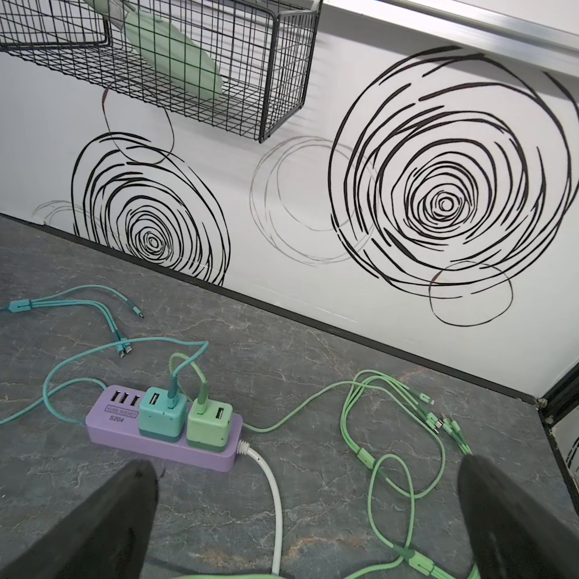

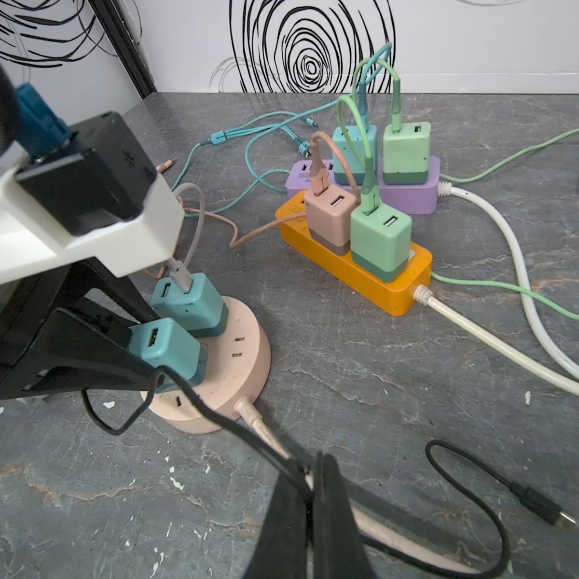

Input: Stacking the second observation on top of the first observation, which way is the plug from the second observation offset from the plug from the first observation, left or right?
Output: right
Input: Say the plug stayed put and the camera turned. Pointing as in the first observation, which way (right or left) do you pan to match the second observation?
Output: left
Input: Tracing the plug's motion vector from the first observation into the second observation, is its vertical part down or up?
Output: up
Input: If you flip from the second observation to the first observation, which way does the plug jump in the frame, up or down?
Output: down
